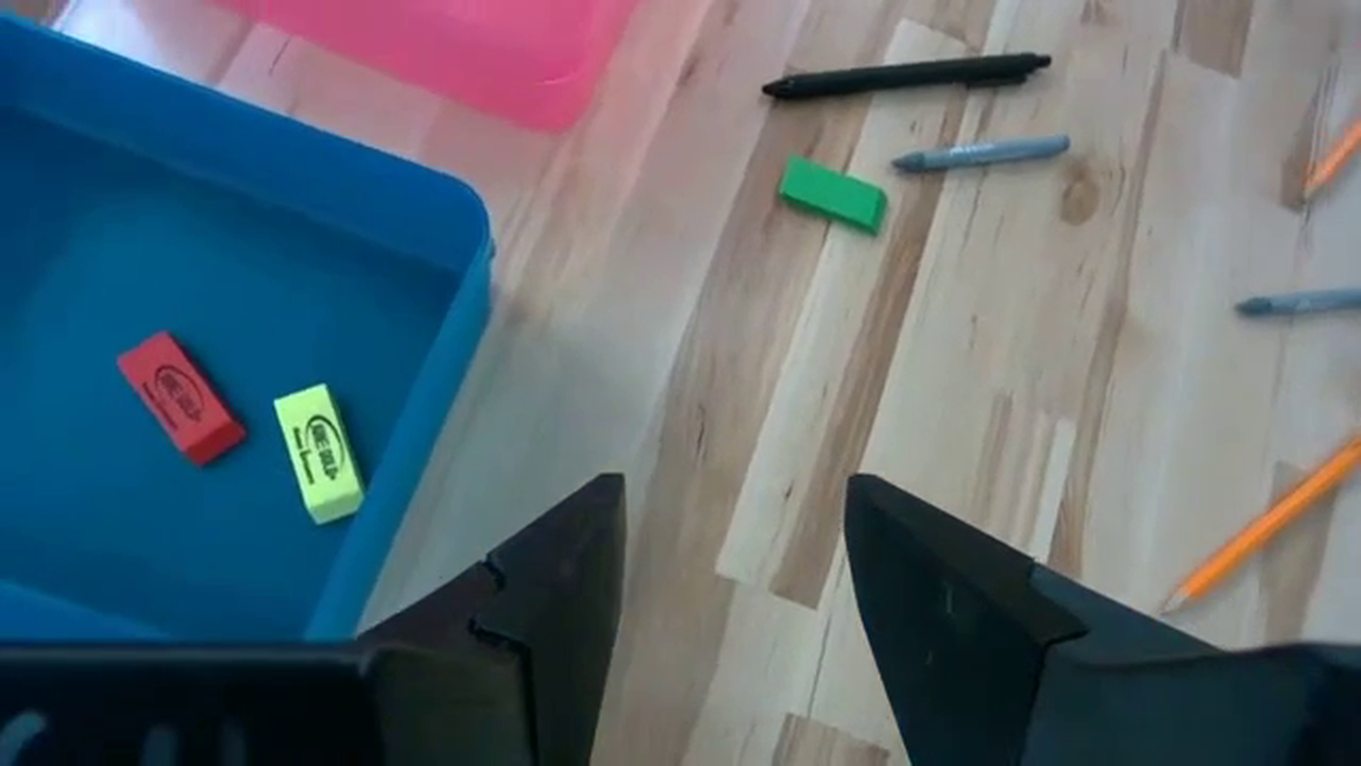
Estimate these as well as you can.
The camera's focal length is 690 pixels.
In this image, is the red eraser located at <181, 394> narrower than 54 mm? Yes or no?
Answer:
yes
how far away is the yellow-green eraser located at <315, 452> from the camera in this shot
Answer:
approx. 255 mm
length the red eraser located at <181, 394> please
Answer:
approx. 52 mm
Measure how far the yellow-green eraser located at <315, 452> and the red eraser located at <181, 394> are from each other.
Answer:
approx. 54 mm
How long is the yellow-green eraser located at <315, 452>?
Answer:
approx. 51 mm
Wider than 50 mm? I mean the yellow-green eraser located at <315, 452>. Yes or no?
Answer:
no
